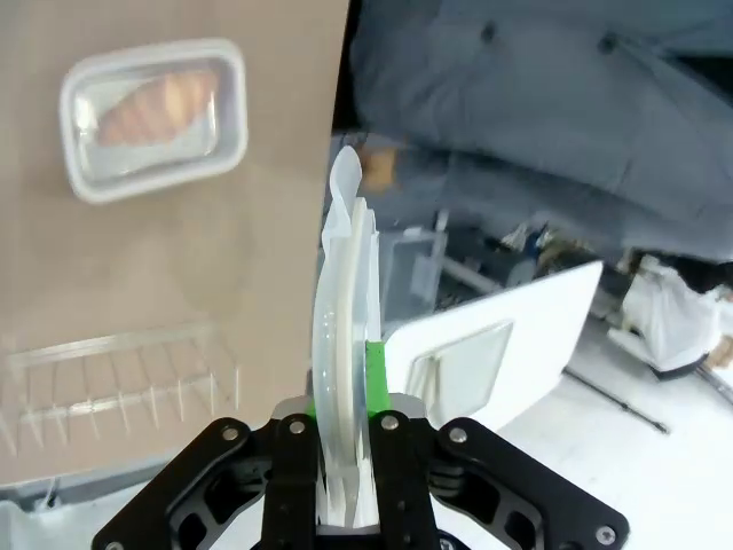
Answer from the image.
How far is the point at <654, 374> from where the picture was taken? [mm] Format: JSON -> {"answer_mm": 2739}
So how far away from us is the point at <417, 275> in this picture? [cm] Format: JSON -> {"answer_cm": 204.3}
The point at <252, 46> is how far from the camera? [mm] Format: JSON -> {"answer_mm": 413}
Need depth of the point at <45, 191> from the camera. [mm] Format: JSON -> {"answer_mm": 340}
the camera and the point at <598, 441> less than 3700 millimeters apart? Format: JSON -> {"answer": true}
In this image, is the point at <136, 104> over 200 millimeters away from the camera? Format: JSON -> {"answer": true}
